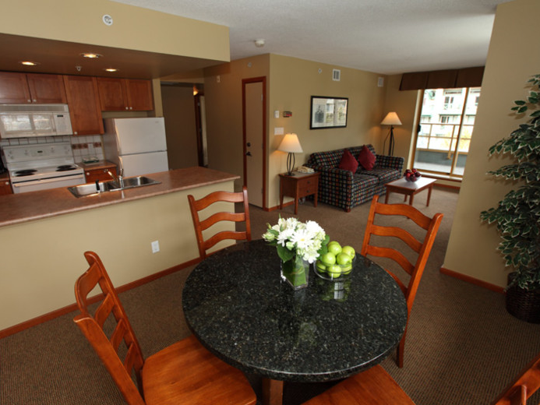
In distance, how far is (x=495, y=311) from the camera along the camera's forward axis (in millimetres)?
2509

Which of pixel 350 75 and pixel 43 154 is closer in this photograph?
pixel 43 154

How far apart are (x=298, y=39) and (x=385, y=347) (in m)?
3.43

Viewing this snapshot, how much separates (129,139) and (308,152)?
301cm

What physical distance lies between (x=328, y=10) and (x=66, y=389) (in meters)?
3.39

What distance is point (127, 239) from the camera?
2589 mm

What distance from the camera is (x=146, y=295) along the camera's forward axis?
2.58 meters

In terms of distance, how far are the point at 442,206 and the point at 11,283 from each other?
5.99 metres

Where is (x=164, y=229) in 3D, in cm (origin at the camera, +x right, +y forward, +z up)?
(-107, 283, -27)

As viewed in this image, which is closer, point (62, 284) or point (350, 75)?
point (62, 284)

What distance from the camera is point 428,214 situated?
4894 mm

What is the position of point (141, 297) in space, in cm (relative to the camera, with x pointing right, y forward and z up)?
(-117, 254, -87)

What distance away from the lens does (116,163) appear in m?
4.16

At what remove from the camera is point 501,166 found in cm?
255

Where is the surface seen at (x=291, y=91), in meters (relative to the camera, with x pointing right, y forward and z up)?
(0.34, 4.65, 1.79)

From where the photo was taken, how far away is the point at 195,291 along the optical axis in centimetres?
138

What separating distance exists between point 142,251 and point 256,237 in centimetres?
148

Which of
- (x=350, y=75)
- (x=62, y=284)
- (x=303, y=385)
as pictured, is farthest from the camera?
(x=350, y=75)

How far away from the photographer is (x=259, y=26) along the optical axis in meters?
2.92

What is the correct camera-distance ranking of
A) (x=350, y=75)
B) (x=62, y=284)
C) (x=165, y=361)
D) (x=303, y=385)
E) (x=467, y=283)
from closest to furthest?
(x=165, y=361) < (x=303, y=385) < (x=62, y=284) < (x=467, y=283) < (x=350, y=75)

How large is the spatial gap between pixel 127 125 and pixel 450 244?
427 centimetres

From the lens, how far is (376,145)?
7134 millimetres

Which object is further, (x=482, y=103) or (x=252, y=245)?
(x=482, y=103)
